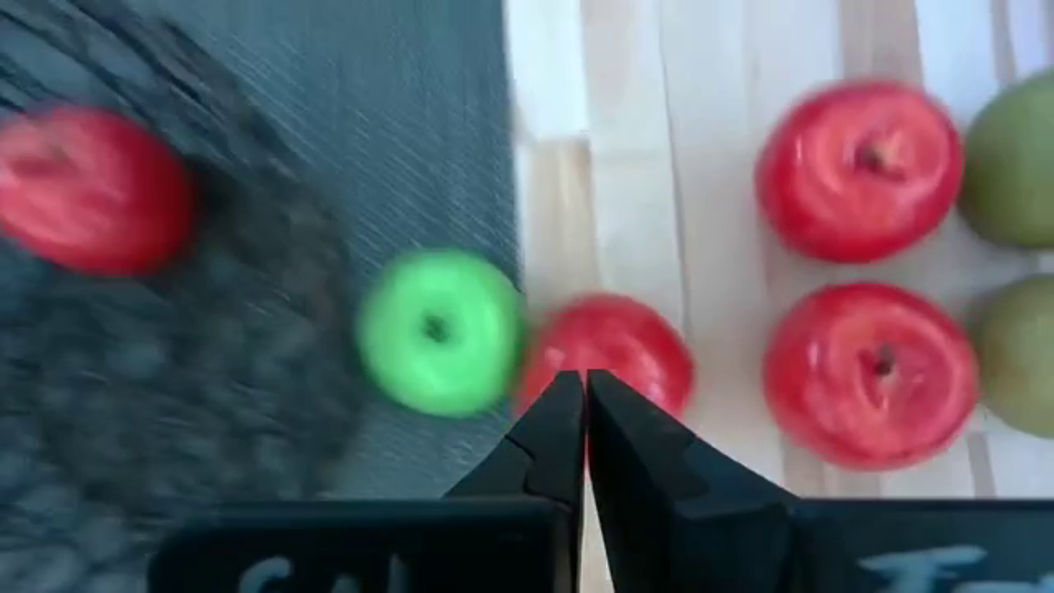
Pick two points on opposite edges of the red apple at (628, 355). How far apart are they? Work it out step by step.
True span ≈ 7.0 cm
Edge pixels: (530, 352), (690, 357)
Span in pixels = √((690 - 530)² + (357 - 352)²) = 160 px
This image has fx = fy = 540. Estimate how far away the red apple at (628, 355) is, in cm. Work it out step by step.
Depth = focal length · true span / span in pixels = 540 · 7.0 / 160 = 23.6 cm
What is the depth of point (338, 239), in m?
0.311
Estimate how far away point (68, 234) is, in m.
0.247
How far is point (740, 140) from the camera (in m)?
0.288
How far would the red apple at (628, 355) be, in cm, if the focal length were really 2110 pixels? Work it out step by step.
Depth = focal length · true span / span in pixels = 2110 · 7.0 / 160 = 92.3 cm
